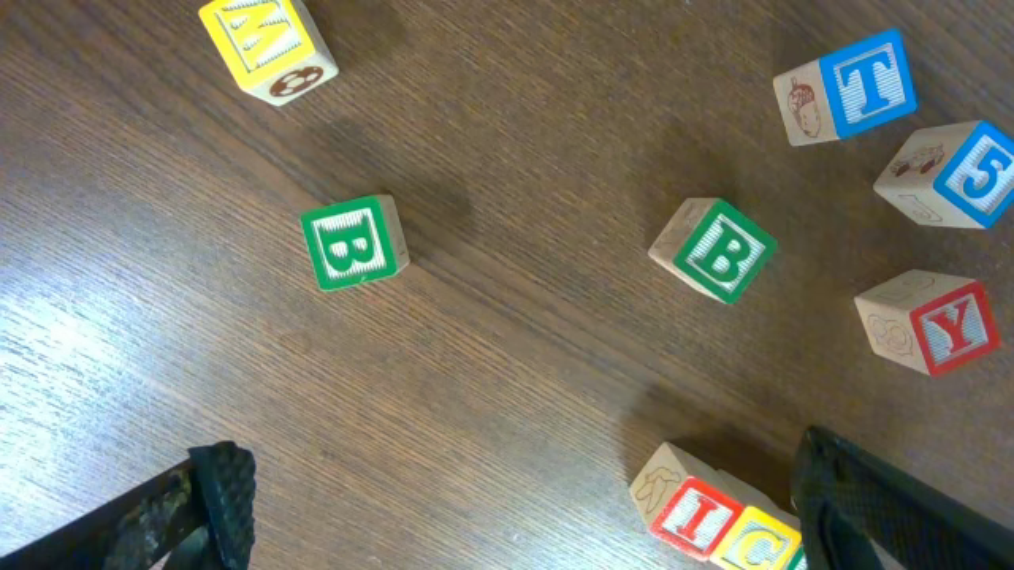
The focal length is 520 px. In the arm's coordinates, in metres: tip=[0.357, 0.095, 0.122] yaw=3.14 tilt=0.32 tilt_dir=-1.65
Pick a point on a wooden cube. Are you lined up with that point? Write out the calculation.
Wooden cube: pixel (924, 311)
Where the gripper would land: (496, 322)
Offset right in the picture: about 0.167 m
Offset up in the picture: about 0.010 m
Picture right, in the arm's axes = (cos(yaw), sin(yaw)) = (cos(3.14), sin(3.14)) = (-1.000, 0.002)
Picture up, in the arm's axes = (-sin(yaw), cos(yaw)) = (-0.002, -1.000)
Move = offset right * picture right + offset up * picture up = 0.167 * (-1.000, 0.002) + 0.010 * (-0.002, -1.000) = (-0.167, -0.010) m
Target = tip + move = (0.357, 0.095) + (-0.167, -0.010) = (0.190, 0.085) m
Distance to move = sqrt((-0.167)^2 + (-0.010)^2) = 0.167 m
Lined up (within 0.02 m)? 0.167 >= 0.02, so no
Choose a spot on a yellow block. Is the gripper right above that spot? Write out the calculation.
Yellow block: pixel (758, 545)
Where the gripper would land: (496, 322)
Offset right in the picture: about 0.109 m
Offset up in the picture: about -0.090 m
Picture right, in the arm's axes = (cos(yaw), sin(yaw)) = (cos(3.14), sin(3.14)) = (-1.000, 0.002)
Picture up, in the arm's axes = (-sin(yaw), cos(yaw)) = (-0.002, -1.000)
Move = offset right * picture right + offset up * picture up = 0.109 * (-1.000, 0.002) + (-0.090) * (-0.002, -1.000) = (-0.109, 0.090) m
Target = tip + move = (0.357, 0.095) + (-0.109, 0.090) = (0.248, 0.185) m
Distance to move = sqrt((-0.109)^2 + 0.090^2) = 0.141 m
Lined up (within 0.02 m)? 0.141 >= 0.02, so no
